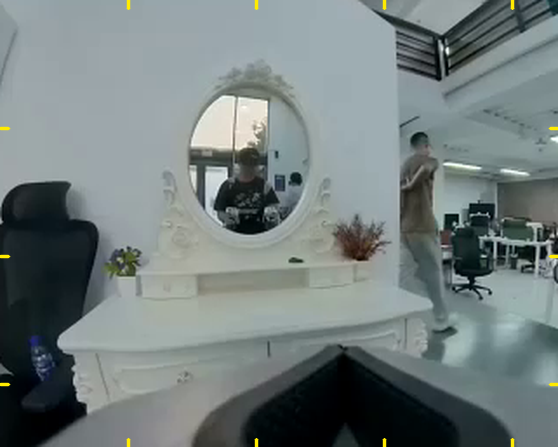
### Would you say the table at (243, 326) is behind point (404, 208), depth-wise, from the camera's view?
No

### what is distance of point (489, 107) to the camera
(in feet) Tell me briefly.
7.7 ft.

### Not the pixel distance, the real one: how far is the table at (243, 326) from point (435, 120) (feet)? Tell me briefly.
I'd say 12.0 ft.

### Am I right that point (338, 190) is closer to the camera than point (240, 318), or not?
No

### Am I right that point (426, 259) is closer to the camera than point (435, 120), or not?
Yes

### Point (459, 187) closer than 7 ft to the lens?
No

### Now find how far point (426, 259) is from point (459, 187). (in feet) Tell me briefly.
About 10.6 ft apart.

